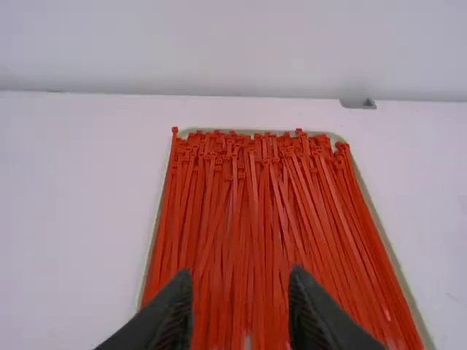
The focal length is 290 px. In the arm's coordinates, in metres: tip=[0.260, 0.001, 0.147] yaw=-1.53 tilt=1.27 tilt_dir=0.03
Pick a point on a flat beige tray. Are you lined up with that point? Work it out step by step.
Flat beige tray: pixel (379, 227)
Where the gripper would land if lowered vertically: below the image
Offset right in the image ≈ 0.171 m
Offset up in the image ≈ 0.156 m
Image right, in the arm's axes = (cos(yaw), sin(yaw)) = (cos(-1.53), sin(-1.53)) = (0.041, -0.999)
Image up, in the arm's axes = (-sin(yaw), cos(yaw)) = (0.999, 0.041)
Move = offset right × image right + offset up × image up = 0.171 × (0.041, -0.999) + 0.156 × (0.999, 0.041) = (0.163, -0.164) m
Target = tip + move = (0.260, 0.001) + (0.163, -0.164) = (0.423, -0.163) m
Length of the move = √(0.163² + (-0.164)²) = 0.231 m
Lined up (within 0.02 m)? 0.231 ≥ 0.02, so no
